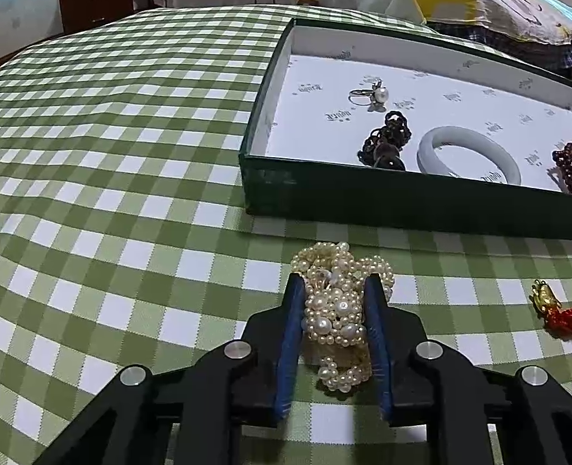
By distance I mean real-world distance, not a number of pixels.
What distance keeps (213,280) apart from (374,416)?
0.266 feet

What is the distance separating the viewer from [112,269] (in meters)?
0.139

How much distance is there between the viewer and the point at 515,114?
24.9 cm

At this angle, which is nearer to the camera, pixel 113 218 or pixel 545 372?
pixel 545 372

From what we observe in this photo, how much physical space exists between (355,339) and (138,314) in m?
0.084

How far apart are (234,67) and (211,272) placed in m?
0.199

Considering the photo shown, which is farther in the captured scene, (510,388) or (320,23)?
(320,23)

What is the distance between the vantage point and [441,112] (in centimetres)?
23.6

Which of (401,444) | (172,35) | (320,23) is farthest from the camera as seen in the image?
(172,35)

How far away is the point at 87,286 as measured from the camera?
132 mm

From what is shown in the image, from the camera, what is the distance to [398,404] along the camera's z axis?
2.54 inches

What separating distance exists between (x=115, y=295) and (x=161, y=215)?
0.046 metres

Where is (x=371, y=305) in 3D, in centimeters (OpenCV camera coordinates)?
(2.5, 2.2, 10.0)

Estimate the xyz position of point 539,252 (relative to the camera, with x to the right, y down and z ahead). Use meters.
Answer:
(0.137, 0.014, 0.151)

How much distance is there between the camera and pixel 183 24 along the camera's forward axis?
13.77 inches

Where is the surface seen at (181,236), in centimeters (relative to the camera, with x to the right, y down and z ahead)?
(-4.8, 0.2, 15.3)

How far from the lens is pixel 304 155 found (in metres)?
0.191

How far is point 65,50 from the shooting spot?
12.40 inches

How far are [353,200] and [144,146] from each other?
0.131 metres

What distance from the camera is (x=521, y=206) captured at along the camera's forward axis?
13.8 centimetres

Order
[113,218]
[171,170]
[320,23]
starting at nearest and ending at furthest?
[113,218]
[171,170]
[320,23]

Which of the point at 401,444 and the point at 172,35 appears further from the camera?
the point at 172,35

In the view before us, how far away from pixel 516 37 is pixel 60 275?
102.0 cm
